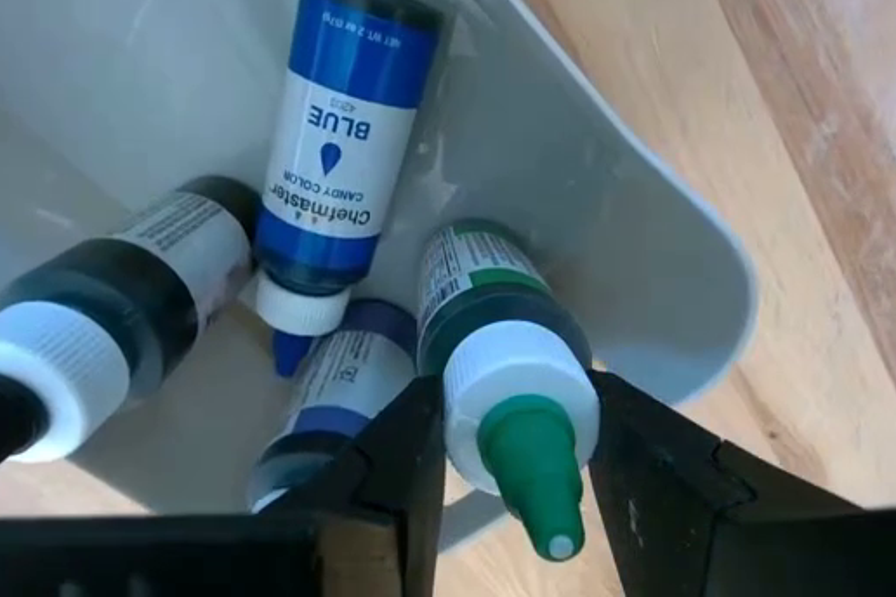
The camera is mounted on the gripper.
The camera is separated from the green nozzle by 3.2 inches.
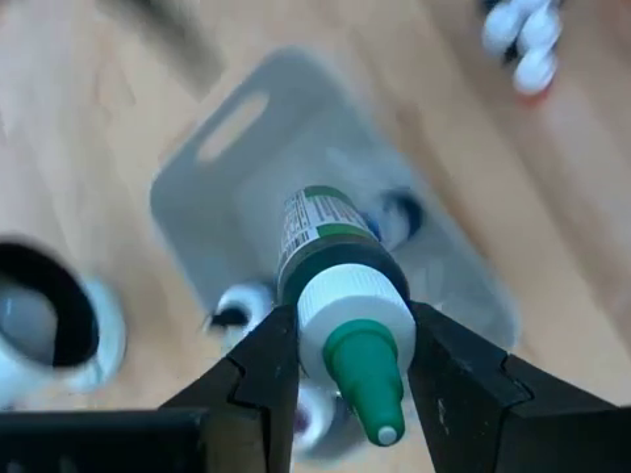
The camera is separated from the green nozzle by 3.2 inches.
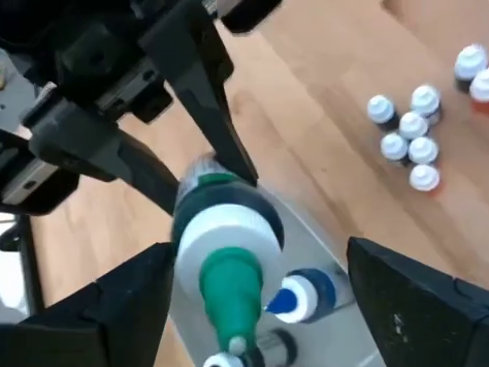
The camera is separated from the green nozzle at (x=231, y=272) by 2.9 inches.
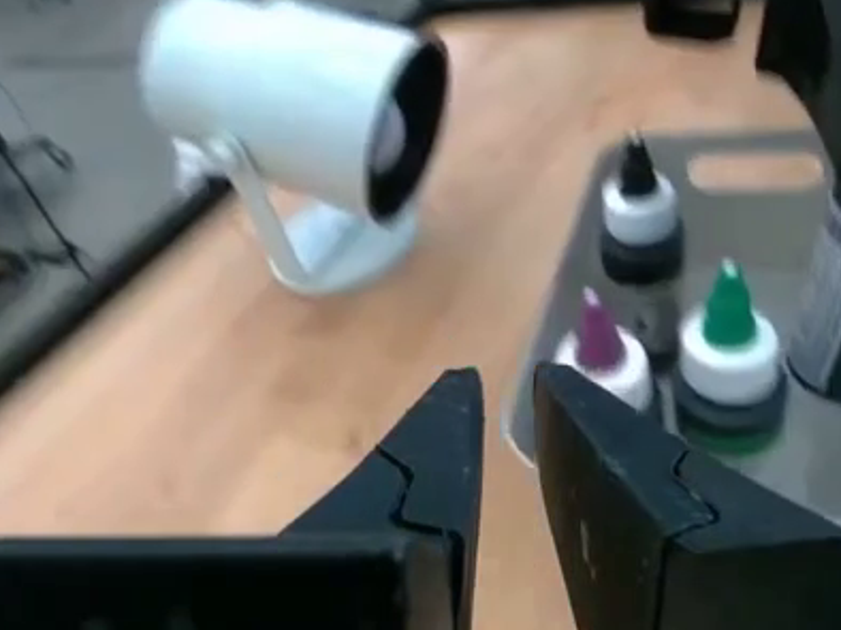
The camera is separated from the matte white cylinder at (x=272, y=71) by 14.1 inches.
